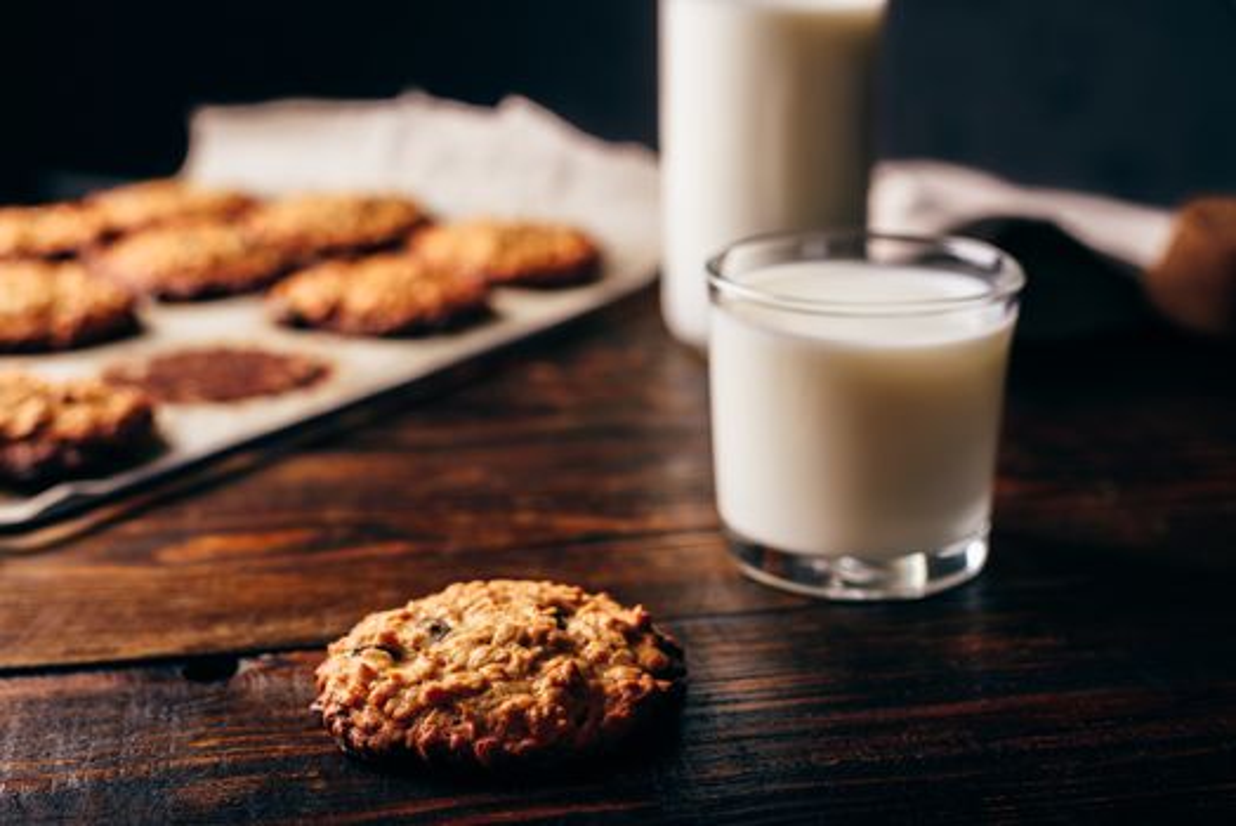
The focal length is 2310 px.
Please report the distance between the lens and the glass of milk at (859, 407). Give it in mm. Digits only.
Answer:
571
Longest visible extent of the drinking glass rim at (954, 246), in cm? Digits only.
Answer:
8.2
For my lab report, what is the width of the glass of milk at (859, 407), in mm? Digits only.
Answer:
90
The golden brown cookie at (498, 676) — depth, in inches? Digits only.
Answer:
20.3
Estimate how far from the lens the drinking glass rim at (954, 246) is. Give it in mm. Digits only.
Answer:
622
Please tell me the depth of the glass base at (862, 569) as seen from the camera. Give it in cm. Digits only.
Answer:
58.5
